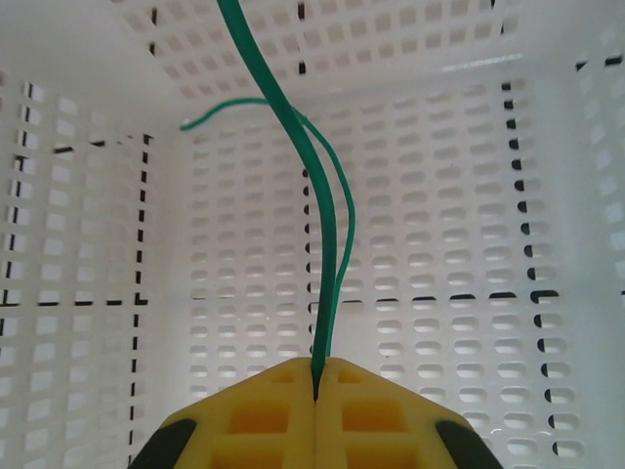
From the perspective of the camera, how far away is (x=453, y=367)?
159 millimetres

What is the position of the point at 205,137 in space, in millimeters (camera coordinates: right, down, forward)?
(-58, -55, 212)

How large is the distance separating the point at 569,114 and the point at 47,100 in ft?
0.739

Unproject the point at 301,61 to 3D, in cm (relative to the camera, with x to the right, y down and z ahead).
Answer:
(-0.5, -8.7, 19.0)

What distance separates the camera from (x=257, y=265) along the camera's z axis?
19.2 centimetres

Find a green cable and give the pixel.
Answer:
[328, 225]

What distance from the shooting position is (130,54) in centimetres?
18.2

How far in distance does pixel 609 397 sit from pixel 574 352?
1.9cm

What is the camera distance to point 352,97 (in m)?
0.192

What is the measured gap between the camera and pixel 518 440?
0.486 feet

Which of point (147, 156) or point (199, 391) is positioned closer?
point (199, 391)

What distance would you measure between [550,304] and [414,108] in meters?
0.104

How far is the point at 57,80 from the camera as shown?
168 mm

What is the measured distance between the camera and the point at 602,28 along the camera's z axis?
0.138 metres

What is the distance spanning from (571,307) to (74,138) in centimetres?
22.8

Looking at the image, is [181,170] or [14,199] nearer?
[14,199]

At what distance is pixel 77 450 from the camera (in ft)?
0.567

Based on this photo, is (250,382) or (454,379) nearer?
(250,382)
